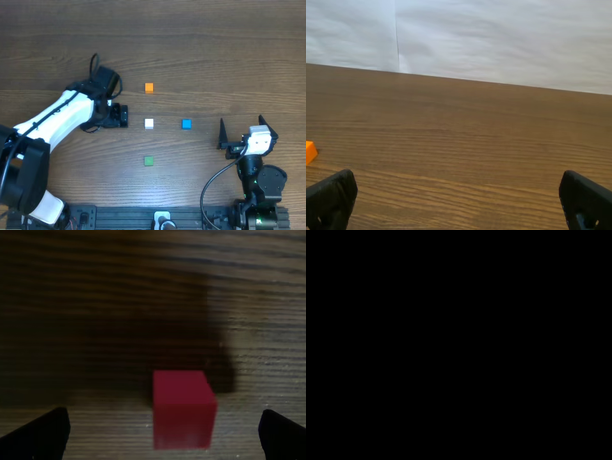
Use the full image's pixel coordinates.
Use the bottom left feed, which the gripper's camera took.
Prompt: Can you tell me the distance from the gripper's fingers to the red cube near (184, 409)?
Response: About 2cm

